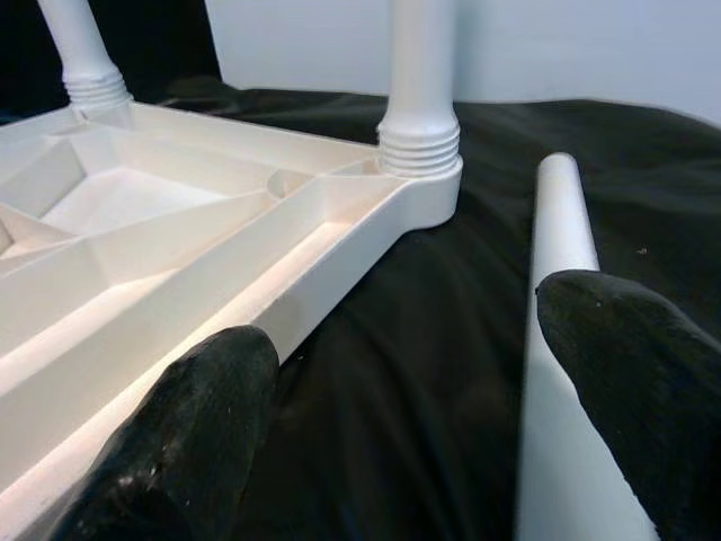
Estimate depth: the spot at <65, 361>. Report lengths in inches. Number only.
5.9
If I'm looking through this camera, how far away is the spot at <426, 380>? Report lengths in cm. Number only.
19.3
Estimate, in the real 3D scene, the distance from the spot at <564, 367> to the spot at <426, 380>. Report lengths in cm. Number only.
10.4
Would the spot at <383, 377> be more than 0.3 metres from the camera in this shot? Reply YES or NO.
NO
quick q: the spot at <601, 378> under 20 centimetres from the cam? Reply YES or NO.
YES
